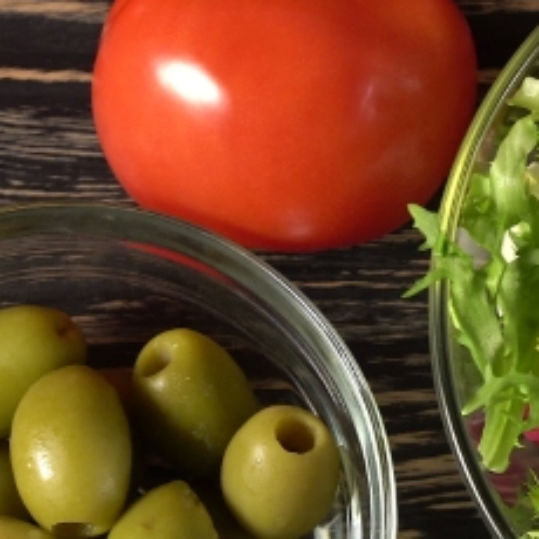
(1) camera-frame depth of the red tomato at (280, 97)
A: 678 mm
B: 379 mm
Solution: B
